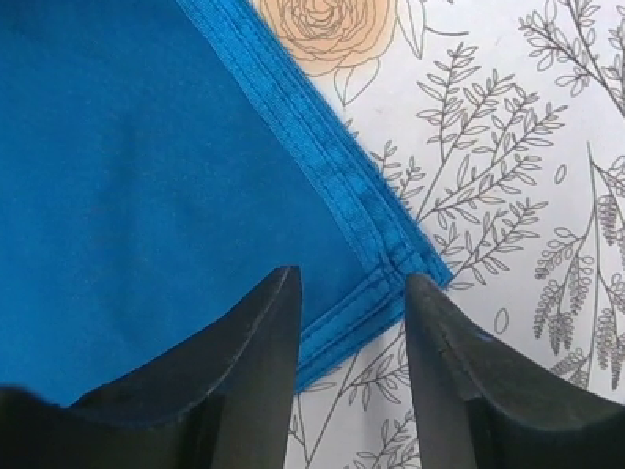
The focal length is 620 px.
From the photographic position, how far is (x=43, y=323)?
189mm

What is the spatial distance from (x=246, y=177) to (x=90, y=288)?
0.188 ft

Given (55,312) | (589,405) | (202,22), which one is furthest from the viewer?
(55,312)

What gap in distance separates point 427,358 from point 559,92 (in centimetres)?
10.8

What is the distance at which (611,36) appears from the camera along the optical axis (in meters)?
0.166

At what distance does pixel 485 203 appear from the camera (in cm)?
17.8

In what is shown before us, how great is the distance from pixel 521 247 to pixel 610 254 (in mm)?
27

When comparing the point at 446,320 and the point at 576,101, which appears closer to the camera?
the point at 446,320

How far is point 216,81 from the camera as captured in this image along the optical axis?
0.560ft

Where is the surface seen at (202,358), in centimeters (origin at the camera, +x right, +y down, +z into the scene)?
(-1.6, 1.8, 9.2)

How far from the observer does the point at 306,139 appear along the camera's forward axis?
172mm

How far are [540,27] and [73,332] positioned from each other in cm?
16.2

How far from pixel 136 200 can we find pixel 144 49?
0.042 m

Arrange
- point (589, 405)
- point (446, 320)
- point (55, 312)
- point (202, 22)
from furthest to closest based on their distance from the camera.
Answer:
point (55, 312), point (202, 22), point (446, 320), point (589, 405)

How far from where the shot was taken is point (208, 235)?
0.592 feet

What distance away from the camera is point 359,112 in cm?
17.4

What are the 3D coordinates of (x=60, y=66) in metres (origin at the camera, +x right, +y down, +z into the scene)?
(-0.069, -0.046, 0.173)

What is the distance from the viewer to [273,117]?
0.561 ft

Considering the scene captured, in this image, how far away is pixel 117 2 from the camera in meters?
0.169

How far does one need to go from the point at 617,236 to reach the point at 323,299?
3.52 inches

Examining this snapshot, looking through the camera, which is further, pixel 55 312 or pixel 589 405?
pixel 55 312

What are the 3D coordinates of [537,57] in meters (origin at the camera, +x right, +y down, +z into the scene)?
(0.064, -0.050, 0.168)
